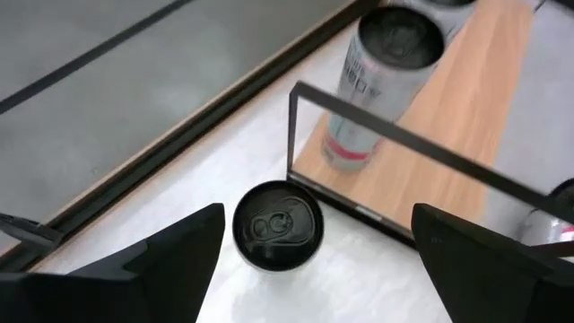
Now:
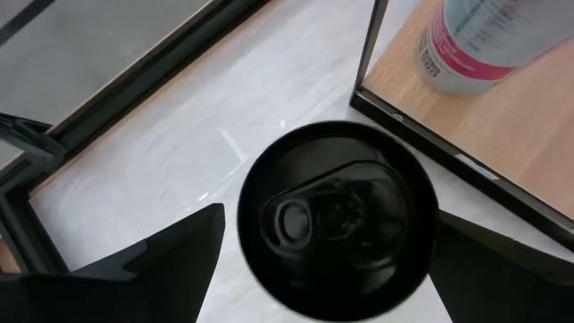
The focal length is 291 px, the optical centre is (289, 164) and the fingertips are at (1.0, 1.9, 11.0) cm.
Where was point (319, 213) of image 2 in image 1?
[271, 222]
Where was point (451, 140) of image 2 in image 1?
[350, 198]
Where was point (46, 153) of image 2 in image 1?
[45, 240]
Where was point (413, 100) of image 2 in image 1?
[324, 175]
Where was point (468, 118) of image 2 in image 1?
[357, 184]
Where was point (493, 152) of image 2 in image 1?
[375, 202]
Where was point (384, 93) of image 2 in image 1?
[306, 173]
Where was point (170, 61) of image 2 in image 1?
[156, 160]
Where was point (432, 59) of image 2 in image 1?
[329, 151]
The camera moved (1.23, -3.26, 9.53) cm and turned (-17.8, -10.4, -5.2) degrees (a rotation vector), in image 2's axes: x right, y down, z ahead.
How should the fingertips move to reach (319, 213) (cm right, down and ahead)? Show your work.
Same point in image 1: (271, 222)
Lens distortion: small
Without the rotation = (271, 222) rotated by (17.8, 10.4, 5.2) degrees = (323, 131)
Parallax in y = 131 - 213 = -82 px
Pixels from centre = 131 - 164 = -33 px
Depth = (focal length * move down - pixels from centre * move ahead) / parallax = (291 * (-3.26) - (-33) * 9.53) / (-82) = (-948.66 - (-314.49)) / (-82) = -634.17 / (-82) = 7.7 cm
Right of the camera = (x - centre x) * depth / focal length = (319 - 289) * 7.7 / 291 = 0.8 cm
Down from the camera = (y - centre y) * depth / focal length = (213 - 164) * 7.7 / 291 = 1.3 cm
Offset = (right, down, depth) - fingertips = (0.8, 1.3, 7.7) - (1.0, 1.9, 11.0) = (-0.2, -0.6, -3.3) cm
Between the fingers? maybe
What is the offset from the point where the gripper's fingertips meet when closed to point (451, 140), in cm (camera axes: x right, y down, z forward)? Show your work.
Same point in image 1: (350, 198)
Lens distortion: small
Without the rotation = (350, 198) rotated by (17.8, 10.4, 5.2) degrees = (410, 114)
Parallax in x = 410 - 451 = -41 px
Pixels from centre = 410 - 289 = 121 px
Depth = (focal length * move right - pixels from centre * move ahead) / parallax = (291 * 1.23 - 121 * 9.53) / (-41) = (357.93 - 1153.13) / (-41) = -795.2 / (-41) = 19.4 cm
Right of the camera ≈ 11.0 cm
Down from the camera ≈ -1.6 cm
Offset = (right, down, depth) - fingertips = (11.0, -1.6, 19.4) - (1.0, 1.9, 11.0) = (10.0, -3.5, 8.4) cm
Between the fingers? no
